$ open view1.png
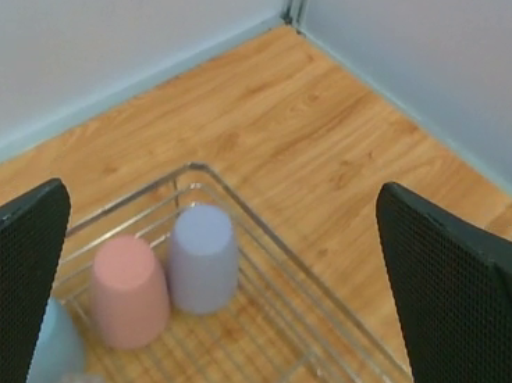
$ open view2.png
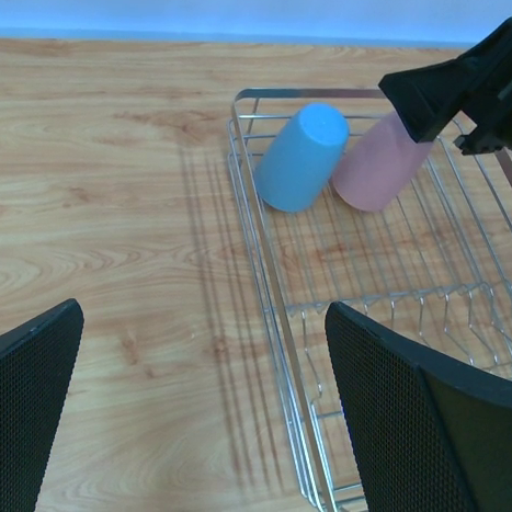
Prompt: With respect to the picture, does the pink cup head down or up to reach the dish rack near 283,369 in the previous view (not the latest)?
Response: down

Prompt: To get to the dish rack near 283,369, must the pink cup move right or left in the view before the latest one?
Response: right

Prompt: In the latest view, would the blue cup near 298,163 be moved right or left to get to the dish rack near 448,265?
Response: right

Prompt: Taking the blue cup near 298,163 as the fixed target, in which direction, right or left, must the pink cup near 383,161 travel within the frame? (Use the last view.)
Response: left

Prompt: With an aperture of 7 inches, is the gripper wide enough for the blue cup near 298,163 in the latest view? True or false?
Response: true

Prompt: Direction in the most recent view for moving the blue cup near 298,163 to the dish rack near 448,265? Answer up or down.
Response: down

